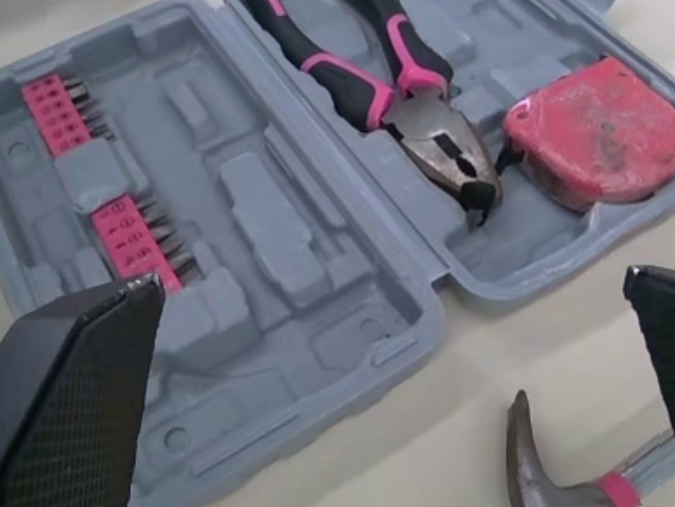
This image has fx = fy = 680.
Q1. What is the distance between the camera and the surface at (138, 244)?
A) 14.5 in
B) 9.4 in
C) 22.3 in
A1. B

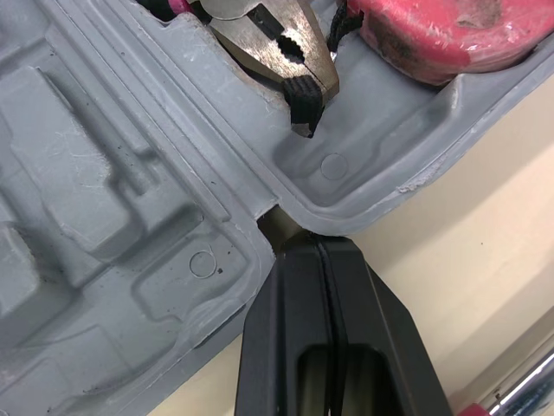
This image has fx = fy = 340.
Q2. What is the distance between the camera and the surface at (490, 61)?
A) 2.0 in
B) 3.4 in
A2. B

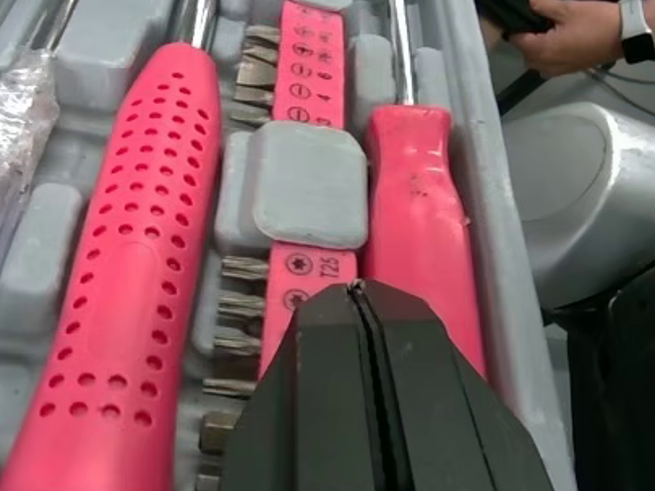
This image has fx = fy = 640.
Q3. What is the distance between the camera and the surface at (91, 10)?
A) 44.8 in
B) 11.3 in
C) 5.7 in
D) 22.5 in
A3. C

